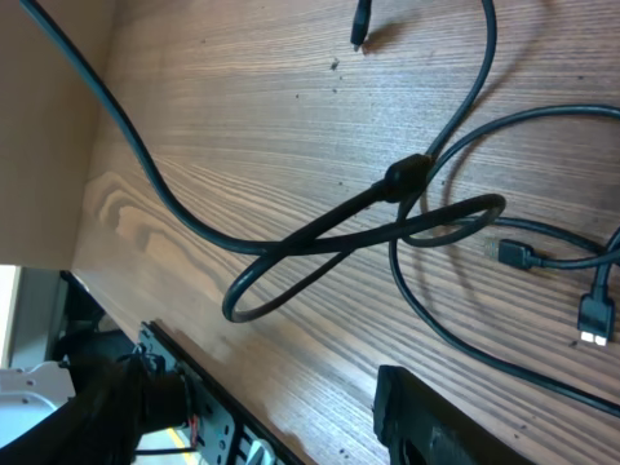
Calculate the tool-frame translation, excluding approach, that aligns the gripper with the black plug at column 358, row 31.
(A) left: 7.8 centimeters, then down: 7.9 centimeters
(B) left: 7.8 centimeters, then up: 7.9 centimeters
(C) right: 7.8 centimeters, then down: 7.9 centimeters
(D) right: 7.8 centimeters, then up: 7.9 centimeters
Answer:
(D)
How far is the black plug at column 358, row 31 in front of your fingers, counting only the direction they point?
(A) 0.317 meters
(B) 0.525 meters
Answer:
(A)
